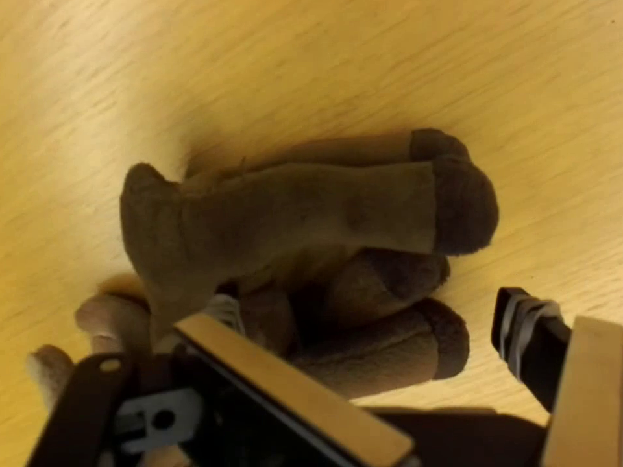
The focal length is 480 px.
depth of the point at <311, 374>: 17.9 centimetres
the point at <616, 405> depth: 9.2 centimetres
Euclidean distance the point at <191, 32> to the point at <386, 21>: 7.0 centimetres
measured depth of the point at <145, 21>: 17.2 centimetres
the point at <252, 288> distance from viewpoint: 17.6 centimetres
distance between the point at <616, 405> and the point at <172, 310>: 12.7 centimetres
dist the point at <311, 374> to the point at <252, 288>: 3.9 centimetres
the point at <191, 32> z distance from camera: 17.3 centimetres
